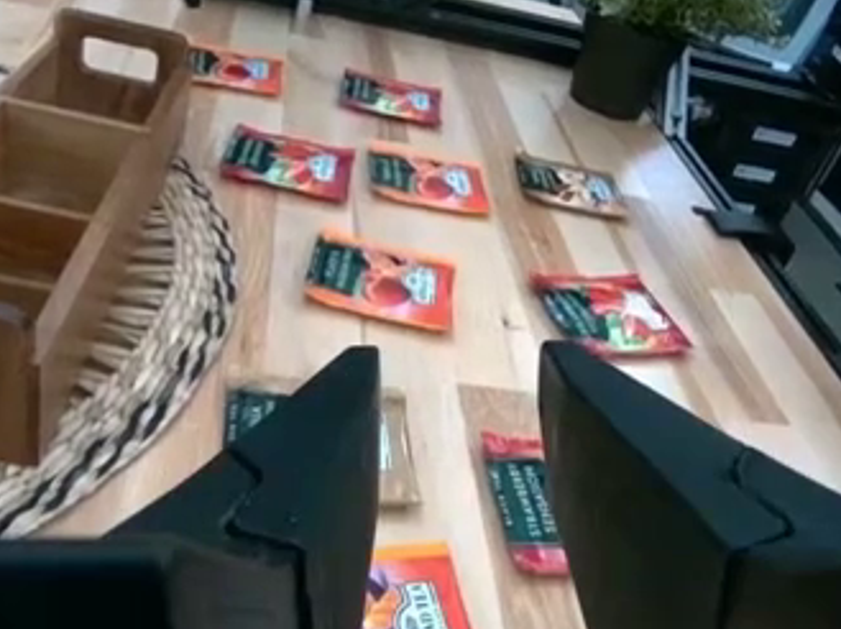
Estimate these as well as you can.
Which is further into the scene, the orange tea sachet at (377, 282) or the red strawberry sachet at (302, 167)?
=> the red strawberry sachet
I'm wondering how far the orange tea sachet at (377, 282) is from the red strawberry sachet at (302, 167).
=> 10.9 centimeters
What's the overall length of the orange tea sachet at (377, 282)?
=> 7.4 centimeters
